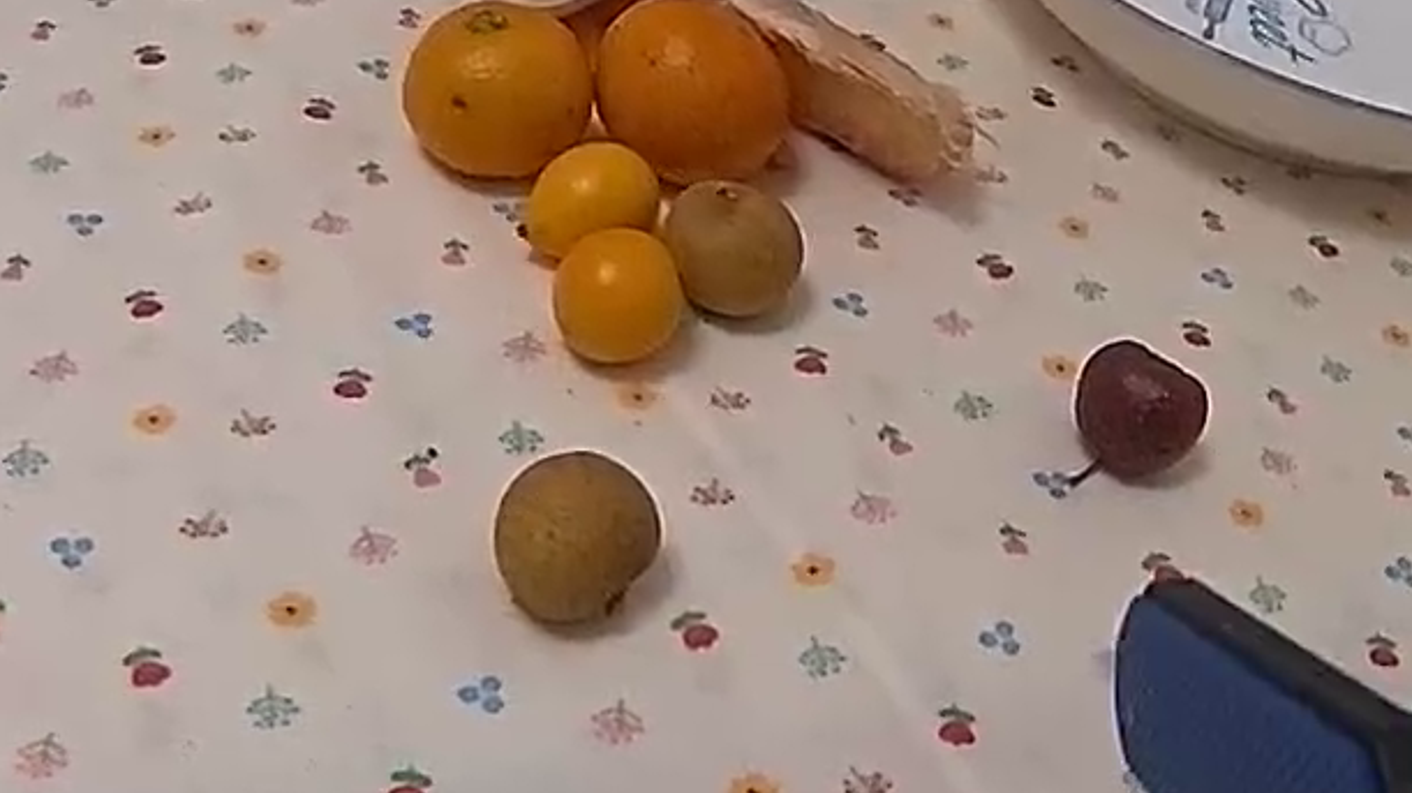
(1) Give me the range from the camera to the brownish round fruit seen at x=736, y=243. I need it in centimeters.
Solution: 32.5 cm.
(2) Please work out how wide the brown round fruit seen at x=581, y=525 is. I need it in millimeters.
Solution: 27 mm.
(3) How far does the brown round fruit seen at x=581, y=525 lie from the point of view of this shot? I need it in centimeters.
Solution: 26.3 cm.
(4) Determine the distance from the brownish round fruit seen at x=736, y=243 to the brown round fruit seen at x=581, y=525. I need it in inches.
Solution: 3.2 in.
